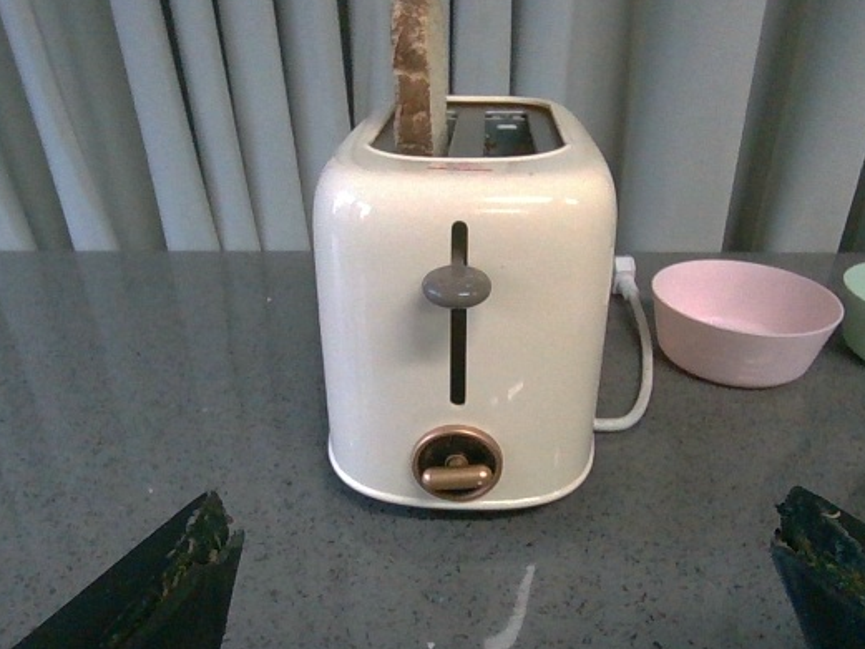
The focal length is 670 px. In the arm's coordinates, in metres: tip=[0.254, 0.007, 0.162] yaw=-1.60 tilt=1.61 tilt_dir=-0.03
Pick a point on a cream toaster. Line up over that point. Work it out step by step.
Cream toaster: pixel (465, 307)
Where the gripper would land: below the picture
Offset right in the picture ~ 0.003 m
Offset up in the picture ~ 0.133 m
Picture right, in the arm's axes = (cos(yaw), sin(yaw)) = (cos(-1.60), sin(-1.60)) = (-0.029, -1.000)
Picture up, in the arm's axes = (-sin(yaw), cos(yaw)) = (1.000, -0.029)
Move = offset right * picture right + offset up * picture up = 0.003 * (-0.029, -1.000) + 0.133 * (1.000, -0.029) = (0.133, -0.007) m
New position = tip + move = (0.254, 0.007) + (0.133, -0.007) = (0.387, 0.000) m
Distance to move = sqrt(0.133**2 + (-0.007)**2) = 0.133 m
Lined up before the move (within 0.02 m)? 0.133 >= 0.02, so no
